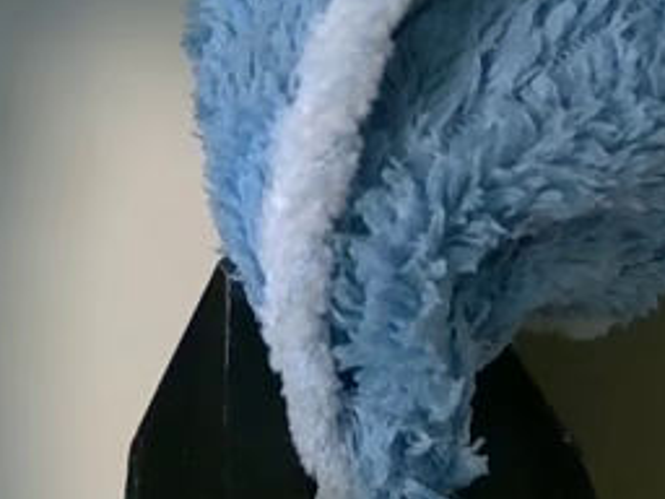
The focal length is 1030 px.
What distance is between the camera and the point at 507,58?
0.282 ft

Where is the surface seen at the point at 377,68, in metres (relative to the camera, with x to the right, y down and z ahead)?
(0.004, -0.015, 0.086)

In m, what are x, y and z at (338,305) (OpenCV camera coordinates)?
(0.000, 0.005, 0.087)

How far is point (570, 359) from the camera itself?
168mm

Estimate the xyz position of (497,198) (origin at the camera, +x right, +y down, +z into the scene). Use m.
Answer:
(0.014, -0.004, 0.087)

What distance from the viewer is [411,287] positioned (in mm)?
86

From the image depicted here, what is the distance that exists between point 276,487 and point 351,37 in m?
0.037

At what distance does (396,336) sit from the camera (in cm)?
8.6

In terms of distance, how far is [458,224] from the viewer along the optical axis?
0.087m

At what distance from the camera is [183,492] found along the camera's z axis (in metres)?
0.084

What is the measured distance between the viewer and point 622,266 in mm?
103

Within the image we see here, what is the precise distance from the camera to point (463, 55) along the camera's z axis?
0.286 ft

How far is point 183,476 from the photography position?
0.086 meters
